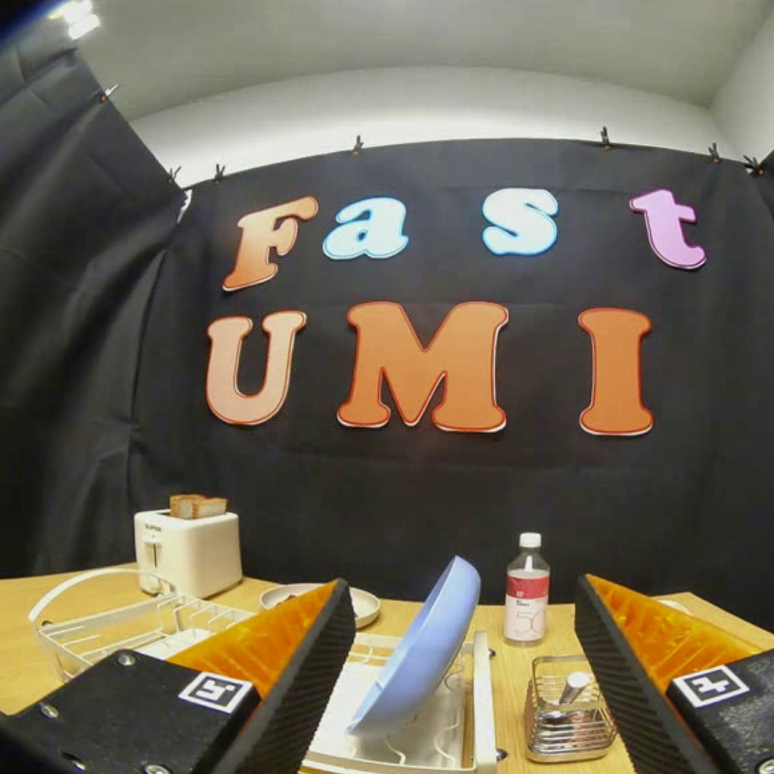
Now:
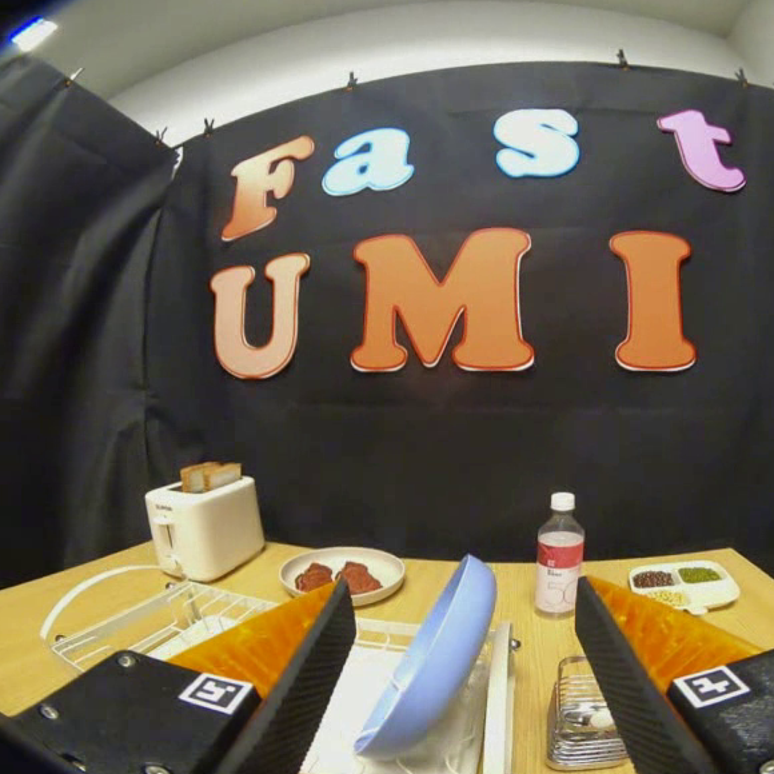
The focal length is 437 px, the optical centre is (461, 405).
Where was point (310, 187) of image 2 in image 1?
[311, 248]
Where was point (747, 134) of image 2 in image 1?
[712, 210]
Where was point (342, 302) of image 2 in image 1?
[333, 360]
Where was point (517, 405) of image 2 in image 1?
[488, 463]
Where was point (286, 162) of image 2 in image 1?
[290, 220]
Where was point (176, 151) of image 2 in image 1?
[186, 193]
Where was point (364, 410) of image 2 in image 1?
[346, 461]
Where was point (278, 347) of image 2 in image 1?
[268, 397]
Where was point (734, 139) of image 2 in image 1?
[699, 217]
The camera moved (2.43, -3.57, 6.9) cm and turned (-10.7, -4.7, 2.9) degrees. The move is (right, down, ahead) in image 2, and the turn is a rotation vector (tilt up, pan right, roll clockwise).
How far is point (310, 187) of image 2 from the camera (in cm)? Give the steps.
In image 1: (311, 248)
Lens distortion: too large to triangulate
Depth ≈ 84.9 cm
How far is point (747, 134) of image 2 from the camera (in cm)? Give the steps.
In image 1: (712, 210)
Lens distortion: too large to triangulate
Depth ≈ 66.0 cm
